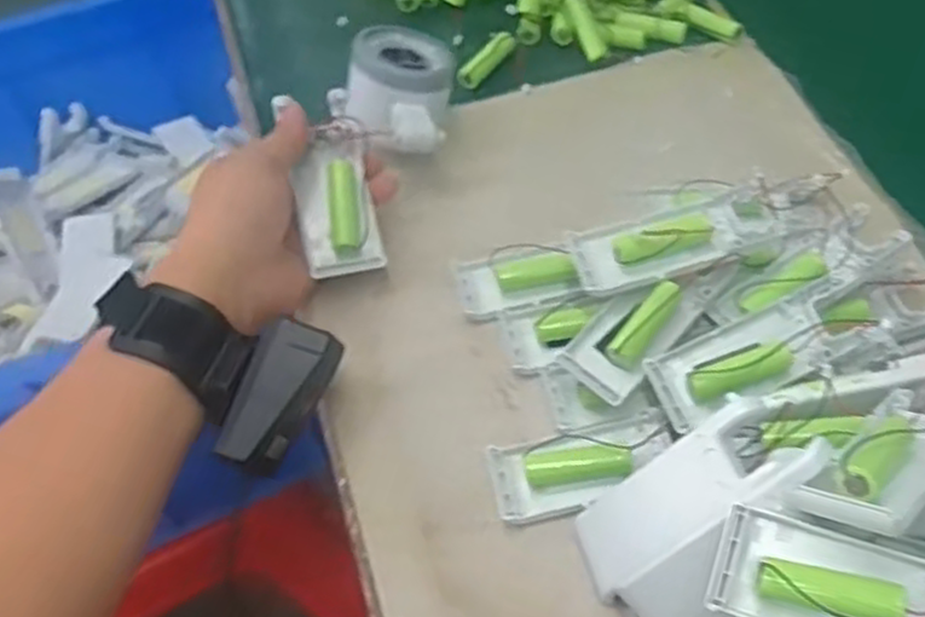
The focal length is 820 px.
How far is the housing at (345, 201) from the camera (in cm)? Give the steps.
Endpoints: (323, 125), (351, 275)
Physical size ≈ 8.3 cm
Size in the image = √((351 - 323)² + (275 - 125)²) = 153 px
Distance = focal length · physical size / size in the image = 820 · 8.3 / 153 = 44.5 cm
